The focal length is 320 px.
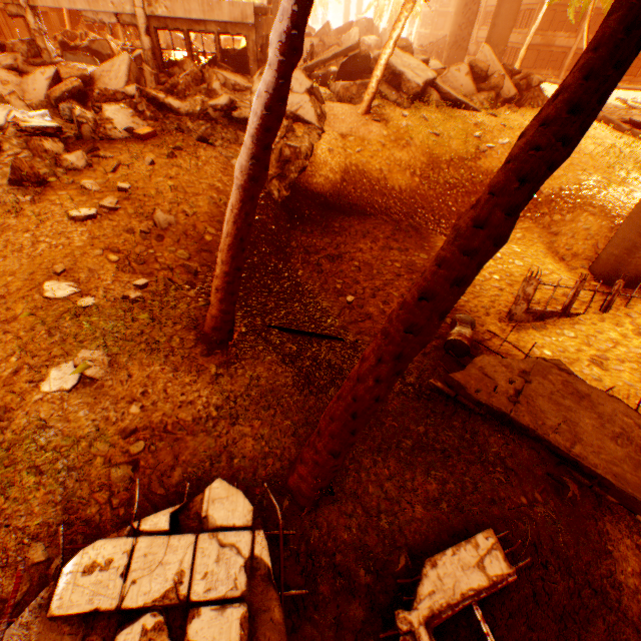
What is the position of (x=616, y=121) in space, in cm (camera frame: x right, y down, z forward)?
(1798, -1208, 1947)

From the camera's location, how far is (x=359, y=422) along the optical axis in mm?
3066

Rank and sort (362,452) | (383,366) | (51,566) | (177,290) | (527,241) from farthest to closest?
(527,241) > (177,290) > (362,452) > (51,566) > (383,366)

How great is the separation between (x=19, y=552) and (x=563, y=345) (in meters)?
10.9

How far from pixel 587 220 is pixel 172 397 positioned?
49.7 ft

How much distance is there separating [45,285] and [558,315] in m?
12.1

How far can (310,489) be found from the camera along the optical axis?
3.71 m

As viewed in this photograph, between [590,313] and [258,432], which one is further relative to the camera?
[590,313]

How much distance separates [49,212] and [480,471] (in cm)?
954

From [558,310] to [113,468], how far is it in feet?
35.7

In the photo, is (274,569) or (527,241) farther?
(527,241)

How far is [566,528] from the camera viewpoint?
14.6ft

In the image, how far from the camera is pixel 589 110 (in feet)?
7.27

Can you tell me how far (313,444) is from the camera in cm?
344

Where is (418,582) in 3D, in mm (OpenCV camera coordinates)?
(1088, 2918, 3570)

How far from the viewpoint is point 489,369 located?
6.25 meters

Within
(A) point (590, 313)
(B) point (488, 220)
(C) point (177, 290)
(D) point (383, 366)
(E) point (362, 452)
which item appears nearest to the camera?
(B) point (488, 220)

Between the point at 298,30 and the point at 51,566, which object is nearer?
the point at 51,566

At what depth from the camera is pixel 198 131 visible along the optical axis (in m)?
10.9

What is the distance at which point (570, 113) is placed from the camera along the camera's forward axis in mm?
2229

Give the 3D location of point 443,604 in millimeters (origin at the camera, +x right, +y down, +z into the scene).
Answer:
(1315, 3044, 3436)

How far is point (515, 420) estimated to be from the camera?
17.6 ft

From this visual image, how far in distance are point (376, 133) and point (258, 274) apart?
9.52m
